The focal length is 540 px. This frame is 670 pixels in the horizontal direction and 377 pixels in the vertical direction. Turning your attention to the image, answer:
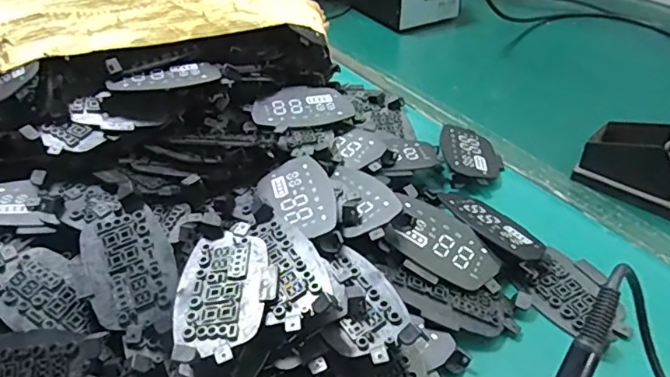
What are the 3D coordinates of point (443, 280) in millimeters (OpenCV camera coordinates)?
(83, 71, 420)

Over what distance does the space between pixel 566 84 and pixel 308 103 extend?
421 millimetres

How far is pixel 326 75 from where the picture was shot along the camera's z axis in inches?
25.98

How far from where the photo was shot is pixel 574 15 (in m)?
0.94

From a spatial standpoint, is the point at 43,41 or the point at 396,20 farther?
the point at 396,20

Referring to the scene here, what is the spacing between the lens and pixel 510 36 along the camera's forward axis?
0.90 meters

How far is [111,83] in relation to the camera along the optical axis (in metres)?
0.49

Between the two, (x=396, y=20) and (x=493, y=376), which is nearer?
(x=493, y=376)

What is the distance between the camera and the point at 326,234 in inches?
16.06

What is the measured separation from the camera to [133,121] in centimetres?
48.2

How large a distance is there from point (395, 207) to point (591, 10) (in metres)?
0.73

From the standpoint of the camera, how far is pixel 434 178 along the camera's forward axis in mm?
573

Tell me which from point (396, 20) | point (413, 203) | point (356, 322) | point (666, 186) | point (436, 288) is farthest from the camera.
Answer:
point (396, 20)

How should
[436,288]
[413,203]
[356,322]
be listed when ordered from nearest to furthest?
1. [356,322]
2. [436,288]
3. [413,203]

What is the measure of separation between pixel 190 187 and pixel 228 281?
11.3 cm

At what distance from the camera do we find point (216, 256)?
386mm

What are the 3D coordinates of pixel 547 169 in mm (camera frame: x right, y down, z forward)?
(226, -20, 586)

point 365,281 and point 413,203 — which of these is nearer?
point 365,281

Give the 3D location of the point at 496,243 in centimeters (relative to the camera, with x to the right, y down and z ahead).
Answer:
(13.1, 4.5, 44.6)

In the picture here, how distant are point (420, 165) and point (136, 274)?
295mm

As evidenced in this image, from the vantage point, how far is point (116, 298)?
0.37 m

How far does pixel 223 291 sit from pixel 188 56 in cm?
28.2

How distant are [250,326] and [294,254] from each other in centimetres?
6.7
